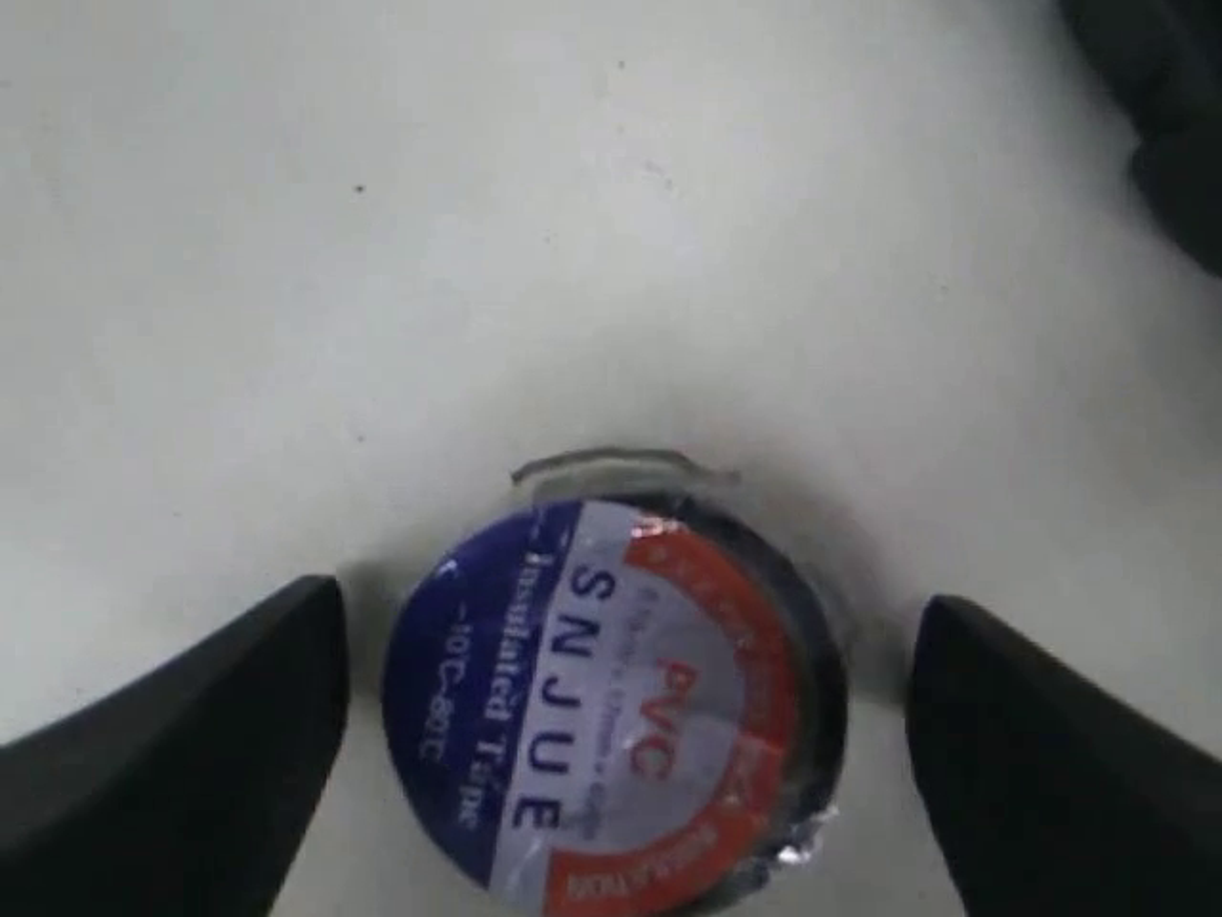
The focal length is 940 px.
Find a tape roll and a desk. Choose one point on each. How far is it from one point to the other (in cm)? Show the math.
Tape roll: at (611, 734), depth ~ 10.3 cm
Desk: at (384, 230), depth ~ 13.2 cm
Difference in the image plane ~ 6.9 cm
Depth difference = 13.2 - 10.3 = 2.9 cm
Total distance = sqrt(difference in the image plane**2 + depth difference**2) = sqrt(6.9**2 + 2.9**2) = 7.5 cm
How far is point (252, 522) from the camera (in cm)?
13.1
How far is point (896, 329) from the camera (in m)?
0.131
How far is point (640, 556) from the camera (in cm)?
10.4
